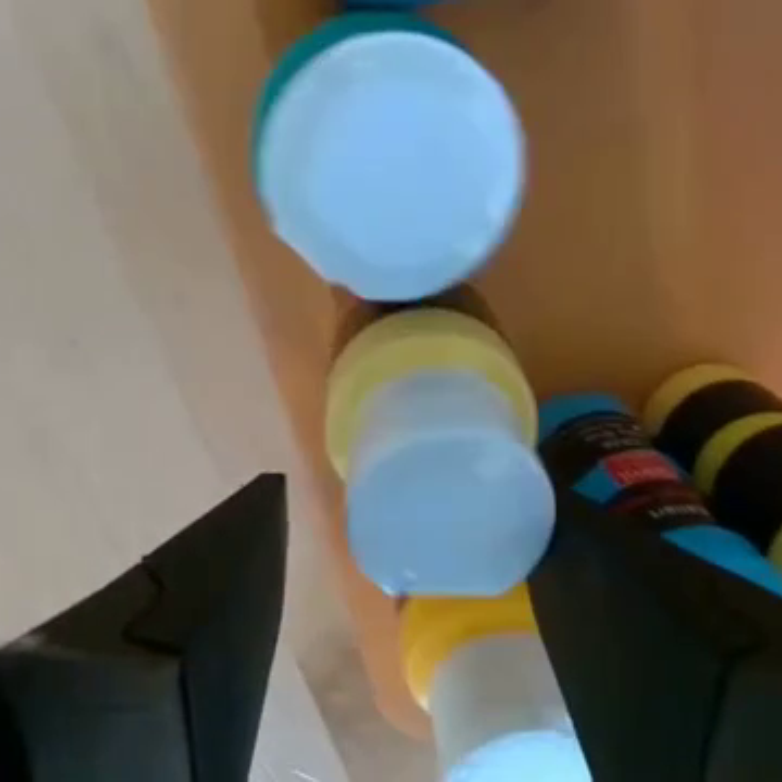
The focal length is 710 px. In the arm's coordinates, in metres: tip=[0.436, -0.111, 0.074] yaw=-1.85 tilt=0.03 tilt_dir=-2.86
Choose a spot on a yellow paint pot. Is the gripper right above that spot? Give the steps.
Yellow paint pot: at (439, 470)
Going straight down, the gripper lands at: (412, 506)
Offset right in the image: about 0.001 m
Offset up in the image: about 0.016 m
Image right, in the arm's axes = (cos(yaw), sin(yaw)) = (cos(-1.85), sin(-1.85)) = (-0.276, -0.961)
Image up, in the arm's axes = (-sin(yaw), cos(yaw)) = (0.961, -0.276)
Move = offset right * image right + offset up * image up = 0.001 * (-0.276, -0.961) + 0.016 * (0.961, -0.276) = (0.015, -0.005) m
Target = tip + move = (0.436, -0.111) + (0.015, -0.005) = (0.451, -0.116) m
Length of the move = sqrt(0.015^2 + (-0.005)^2) = 0.016 m
Lined up (within 0.02 m)? 0.016 < 0.02, so yes
